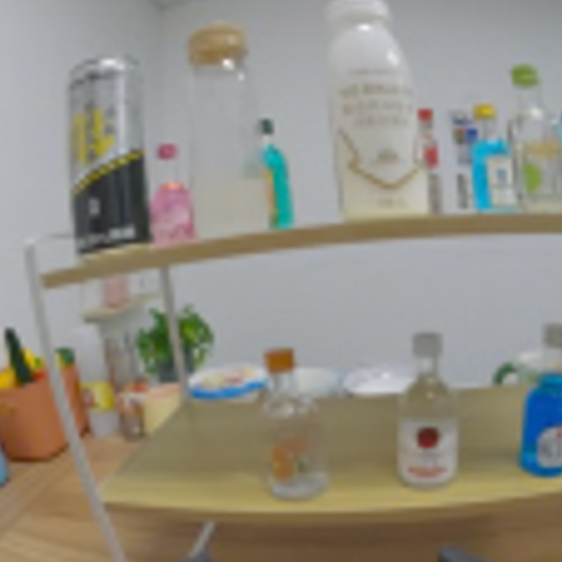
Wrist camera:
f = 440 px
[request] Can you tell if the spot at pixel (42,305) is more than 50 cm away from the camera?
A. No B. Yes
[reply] A
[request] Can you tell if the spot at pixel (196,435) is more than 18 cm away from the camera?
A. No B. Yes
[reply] B
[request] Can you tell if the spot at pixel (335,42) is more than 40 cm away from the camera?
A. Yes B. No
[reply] B
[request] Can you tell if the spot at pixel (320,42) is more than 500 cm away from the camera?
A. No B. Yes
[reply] A
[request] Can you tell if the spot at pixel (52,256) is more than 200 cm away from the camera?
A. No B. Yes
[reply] A
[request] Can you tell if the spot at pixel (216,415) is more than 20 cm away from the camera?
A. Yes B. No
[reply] A
